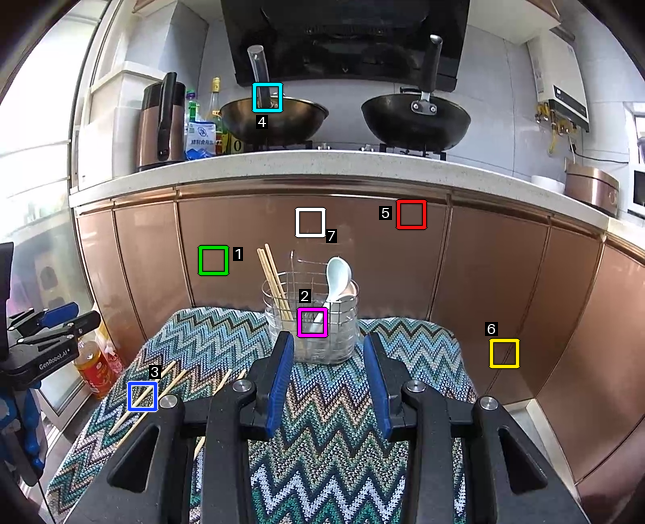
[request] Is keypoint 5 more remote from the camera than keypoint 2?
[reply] yes
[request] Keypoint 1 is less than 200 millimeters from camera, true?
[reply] no
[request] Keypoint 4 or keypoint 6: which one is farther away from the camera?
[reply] keypoint 6
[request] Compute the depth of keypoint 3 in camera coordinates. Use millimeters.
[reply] 281 millimeters
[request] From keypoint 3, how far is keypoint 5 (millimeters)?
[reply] 571 millimeters
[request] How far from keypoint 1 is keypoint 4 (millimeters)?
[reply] 402 millimeters
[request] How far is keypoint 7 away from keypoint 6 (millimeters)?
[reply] 636 millimeters
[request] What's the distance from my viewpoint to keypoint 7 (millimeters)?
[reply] 459 millimeters
